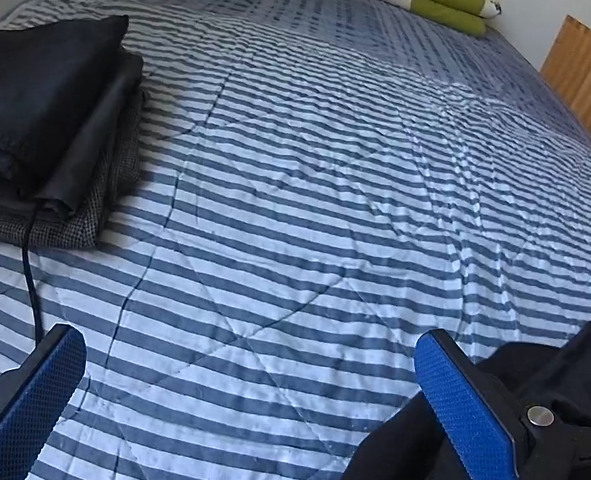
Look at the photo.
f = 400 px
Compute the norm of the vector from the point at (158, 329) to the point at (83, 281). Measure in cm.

6.6 centimetres

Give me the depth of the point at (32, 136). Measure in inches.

9.0 inches

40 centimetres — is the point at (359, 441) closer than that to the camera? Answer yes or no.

yes

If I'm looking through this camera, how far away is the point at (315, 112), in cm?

48.7 centimetres

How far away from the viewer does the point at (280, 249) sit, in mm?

331 millimetres

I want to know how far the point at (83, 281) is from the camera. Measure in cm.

25.6 centimetres

